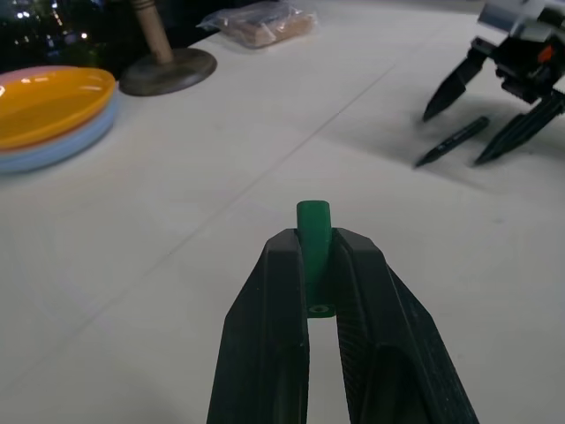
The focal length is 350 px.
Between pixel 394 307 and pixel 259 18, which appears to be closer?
pixel 394 307

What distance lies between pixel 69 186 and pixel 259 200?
21.6 centimetres

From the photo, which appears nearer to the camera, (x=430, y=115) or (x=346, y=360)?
(x=346, y=360)

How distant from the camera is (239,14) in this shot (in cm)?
62.8

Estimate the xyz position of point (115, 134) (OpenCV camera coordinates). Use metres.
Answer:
(-0.213, -0.101, 0.442)

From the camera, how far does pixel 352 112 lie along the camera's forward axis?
1.339ft

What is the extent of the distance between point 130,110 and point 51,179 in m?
0.153

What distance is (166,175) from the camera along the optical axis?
365 mm

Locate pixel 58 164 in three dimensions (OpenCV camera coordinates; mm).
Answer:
(-264, -58, 408)

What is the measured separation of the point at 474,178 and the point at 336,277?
269mm

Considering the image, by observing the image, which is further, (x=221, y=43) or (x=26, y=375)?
(x=221, y=43)

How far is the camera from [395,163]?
1.082 feet

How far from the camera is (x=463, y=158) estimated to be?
1.054 ft

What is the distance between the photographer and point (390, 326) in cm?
6.2

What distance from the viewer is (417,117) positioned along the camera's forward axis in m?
0.379

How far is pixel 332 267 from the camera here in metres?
0.090

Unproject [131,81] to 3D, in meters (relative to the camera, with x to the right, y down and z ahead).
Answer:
(-0.233, -0.204, 0.536)

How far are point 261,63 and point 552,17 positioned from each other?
1.241 ft

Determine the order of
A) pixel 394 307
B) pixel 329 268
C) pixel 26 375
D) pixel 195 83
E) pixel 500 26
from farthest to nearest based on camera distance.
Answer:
1. pixel 195 83
2. pixel 500 26
3. pixel 26 375
4. pixel 329 268
5. pixel 394 307

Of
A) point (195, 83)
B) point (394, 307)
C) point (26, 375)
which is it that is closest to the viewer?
point (394, 307)

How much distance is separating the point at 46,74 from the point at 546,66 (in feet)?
1.863

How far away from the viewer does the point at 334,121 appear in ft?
1.310
